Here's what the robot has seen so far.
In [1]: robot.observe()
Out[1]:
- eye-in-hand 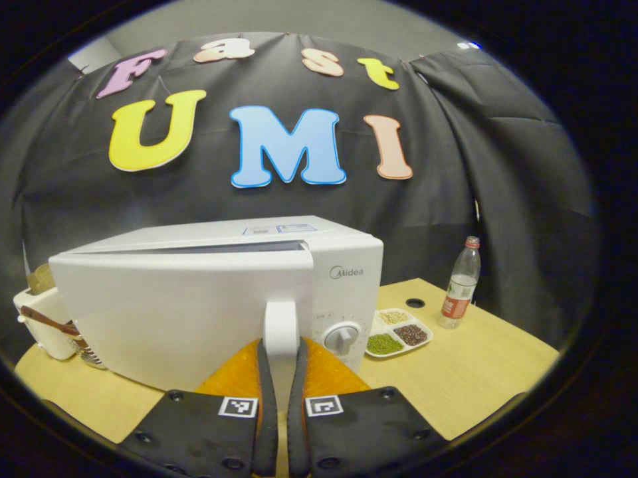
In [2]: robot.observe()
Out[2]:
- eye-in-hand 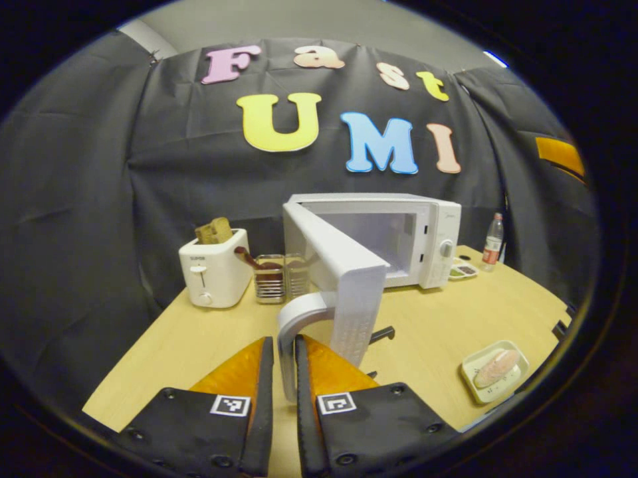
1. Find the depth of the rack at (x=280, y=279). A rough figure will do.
50 centimeters
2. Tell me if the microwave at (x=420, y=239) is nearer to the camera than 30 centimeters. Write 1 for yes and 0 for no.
0
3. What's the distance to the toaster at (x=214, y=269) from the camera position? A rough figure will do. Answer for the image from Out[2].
42 centimeters
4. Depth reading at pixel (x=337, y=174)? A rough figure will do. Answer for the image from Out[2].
80 centimeters
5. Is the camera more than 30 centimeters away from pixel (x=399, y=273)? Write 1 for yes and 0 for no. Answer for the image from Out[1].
1
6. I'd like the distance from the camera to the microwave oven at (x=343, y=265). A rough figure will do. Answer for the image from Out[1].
19 centimeters
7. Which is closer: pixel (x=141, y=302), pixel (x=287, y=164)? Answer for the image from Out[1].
pixel (x=141, y=302)
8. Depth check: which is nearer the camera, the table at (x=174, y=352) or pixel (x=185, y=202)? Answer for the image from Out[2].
the table at (x=174, y=352)
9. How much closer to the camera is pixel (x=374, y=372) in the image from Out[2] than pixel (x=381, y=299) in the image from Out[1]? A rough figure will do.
30 centimeters
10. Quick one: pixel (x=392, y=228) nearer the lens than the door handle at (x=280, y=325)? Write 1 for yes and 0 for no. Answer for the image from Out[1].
0
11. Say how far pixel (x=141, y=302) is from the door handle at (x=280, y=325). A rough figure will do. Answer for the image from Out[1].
12 centimeters
